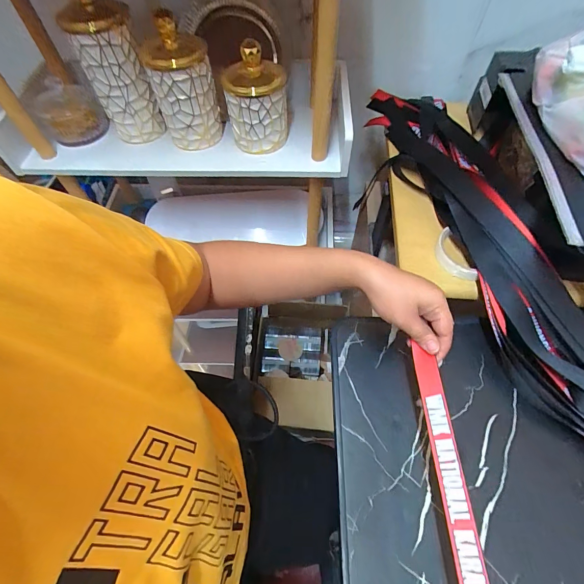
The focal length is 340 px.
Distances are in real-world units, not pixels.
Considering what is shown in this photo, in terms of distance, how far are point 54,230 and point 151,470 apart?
0.510ft

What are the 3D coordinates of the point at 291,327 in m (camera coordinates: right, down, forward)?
(-0.002, 0.115, 1.074)

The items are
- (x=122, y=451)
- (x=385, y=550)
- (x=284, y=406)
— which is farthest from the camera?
(x=284, y=406)

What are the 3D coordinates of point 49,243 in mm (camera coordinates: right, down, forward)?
(-137, -28, 189)

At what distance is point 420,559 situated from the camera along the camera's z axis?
0.33m

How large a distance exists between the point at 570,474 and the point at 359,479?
23.2 cm

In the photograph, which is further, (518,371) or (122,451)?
(518,371)

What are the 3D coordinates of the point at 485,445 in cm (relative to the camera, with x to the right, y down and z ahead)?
(22.3, 17.8, 38.7)

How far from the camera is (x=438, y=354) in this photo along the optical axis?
0.36 meters

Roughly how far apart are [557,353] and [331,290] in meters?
0.30

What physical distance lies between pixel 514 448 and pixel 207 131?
0.67m

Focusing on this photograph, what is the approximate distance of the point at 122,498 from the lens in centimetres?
19.9

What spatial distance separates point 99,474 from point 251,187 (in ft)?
2.56

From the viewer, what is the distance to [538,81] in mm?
439

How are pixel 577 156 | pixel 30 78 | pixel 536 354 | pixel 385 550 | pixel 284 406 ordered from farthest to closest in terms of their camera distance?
pixel 284 406, pixel 30 78, pixel 536 354, pixel 577 156, pixel 385 550

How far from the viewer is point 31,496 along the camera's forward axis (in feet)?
0.54

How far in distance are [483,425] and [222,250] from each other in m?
0.37

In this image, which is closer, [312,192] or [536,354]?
[536,354]

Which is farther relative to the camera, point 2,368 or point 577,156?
point 577,156

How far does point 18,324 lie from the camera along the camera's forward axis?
169 millimetres

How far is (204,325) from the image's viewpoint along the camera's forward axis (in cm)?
109.5

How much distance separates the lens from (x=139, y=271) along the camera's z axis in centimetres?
23.5

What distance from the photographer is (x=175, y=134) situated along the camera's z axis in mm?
621
